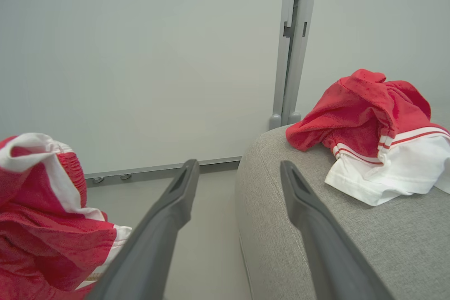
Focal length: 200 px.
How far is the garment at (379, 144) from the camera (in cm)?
23.4
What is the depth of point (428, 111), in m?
0.303
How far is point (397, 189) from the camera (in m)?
0.219
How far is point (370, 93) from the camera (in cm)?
21.6
